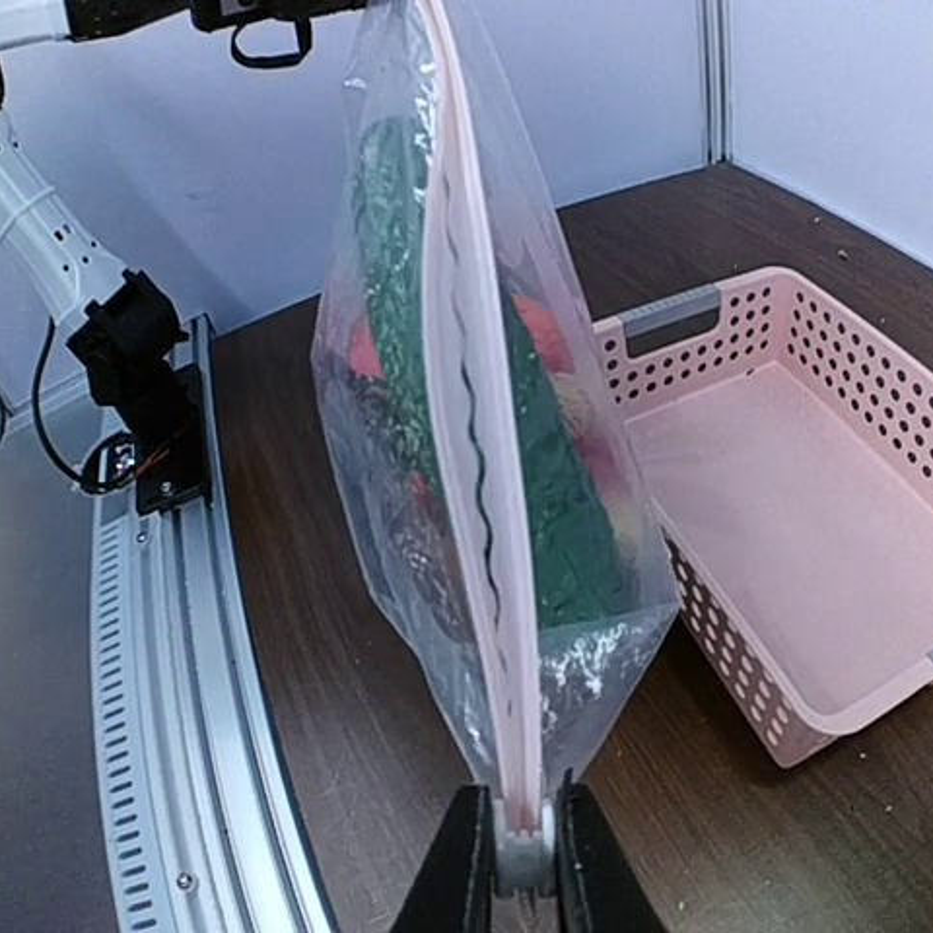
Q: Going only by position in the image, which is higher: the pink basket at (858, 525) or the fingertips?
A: the pink basket at (858, 525)
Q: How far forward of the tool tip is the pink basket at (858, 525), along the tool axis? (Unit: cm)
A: 27.1
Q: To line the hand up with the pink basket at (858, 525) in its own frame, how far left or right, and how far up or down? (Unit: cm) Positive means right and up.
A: 21.2, -10.3
